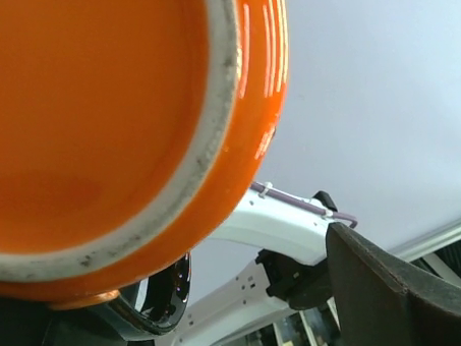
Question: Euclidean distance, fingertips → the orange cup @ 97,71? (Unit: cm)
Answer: 9.8

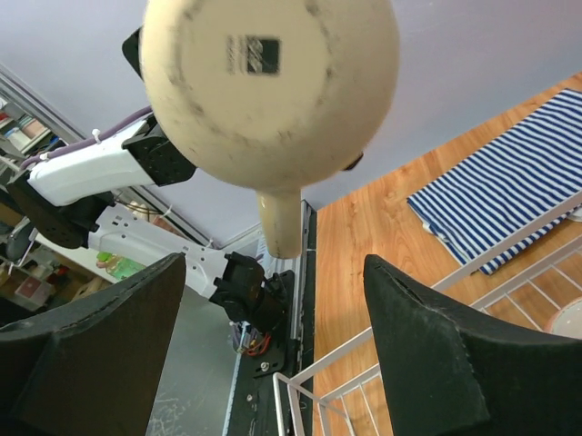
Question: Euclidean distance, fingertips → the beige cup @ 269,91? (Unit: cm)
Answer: 7.1

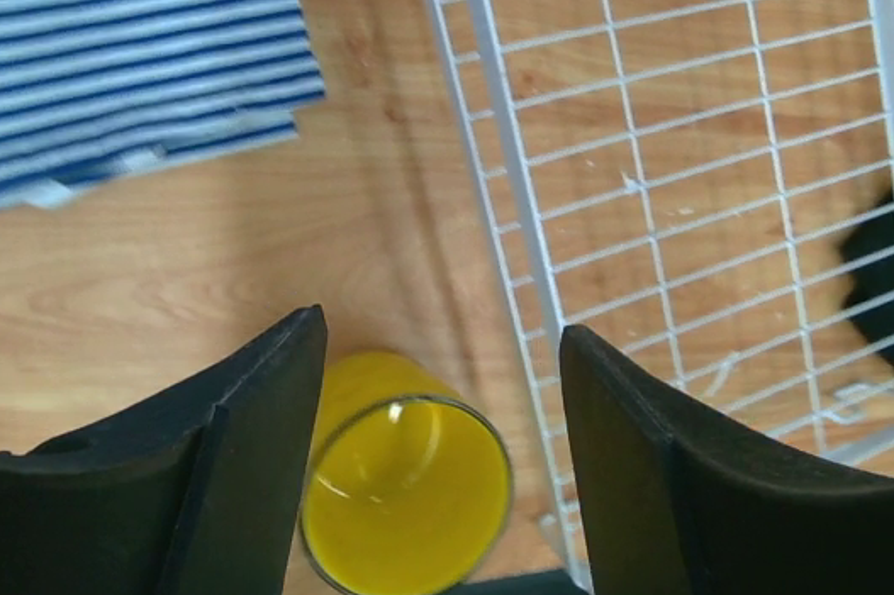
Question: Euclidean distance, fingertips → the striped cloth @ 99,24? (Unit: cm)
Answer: 22.4

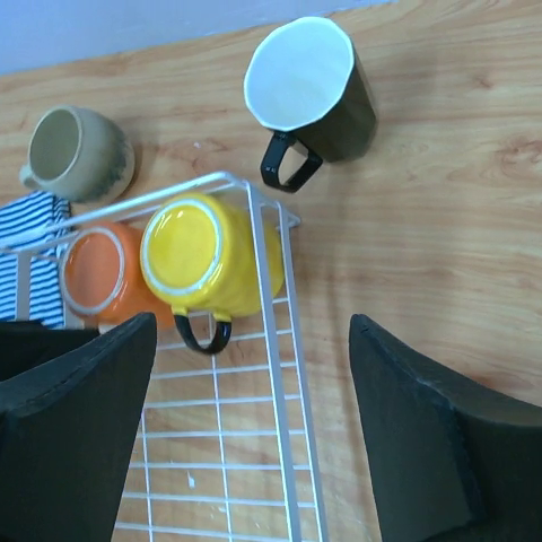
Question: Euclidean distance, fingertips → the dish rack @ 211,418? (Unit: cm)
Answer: 31.1

